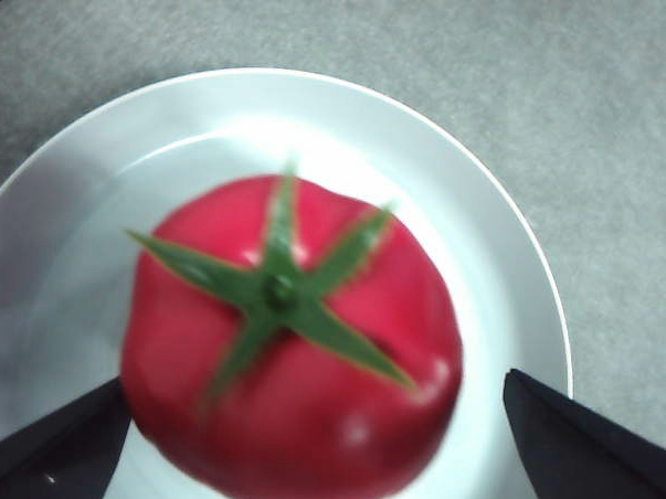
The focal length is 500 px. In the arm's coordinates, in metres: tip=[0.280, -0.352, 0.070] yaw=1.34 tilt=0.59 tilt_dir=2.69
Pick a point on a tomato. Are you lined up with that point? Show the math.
Tomato: pixel (292, 353)
Going straight down, the gripper lands at: (325, 385)
Offset right in the image ≈ -0.010 m
Offset up in the image ≈ 0.006 m
Image right, in the arm's axes = (cos(yaw), sin(yaw)) = (cos(1.34), sin(1.34)) = (0.229, 0.973)
Image up, in the arm's axes = (-sin(yaw), cos(yaw)) = (-0.973, 0.229)
Move = offset right × image right + offset up × image up = -0.010 × (0.229, 0.973) + 0.006 × (-0.973, 0.229) = (-0.008, -0.008) m
New position = tip + move = (0.280, -0.352) + (-0.008, -0.008) = (0.272, -0.360) m
Distance to move = √((-0.008)² + (-0.008)²) = 0.011 m
Lined up (within 0.02 m)? 0.011 < 0.02, so yes
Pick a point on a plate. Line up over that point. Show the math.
Plate: pixel (489, 221)
Going straight down, the gripper lands at: (325, 385)
Offset right in the image ≈ 0.064 m
Offset up in the image ≈ 0.054 m
Image right, in the arm's axes = (cos(yaw), sin(yaw)) = (cos(1.34), sin(1.34)) = (0.229, 0.973)
Image up, in the arm's axes = (-sin(yaw), cos(yaw)) = (-0.973, 0.229)
Move = offset right × image right + offset up × image up = 0.064 × (0.229, 0.973) + 0.054 × (-0.973, 0.229) = (-0.038, 0.075) m
New position = tip + move = (0.280, -0.352) + (-0.038, 0.075) = (0.242, -0.277) m
Distance to move = √((-0.038)² + 0.075²) = 0.084 m
Lined up before moving (within 0.02 m)? 0.084 ≥ 0.02, so no
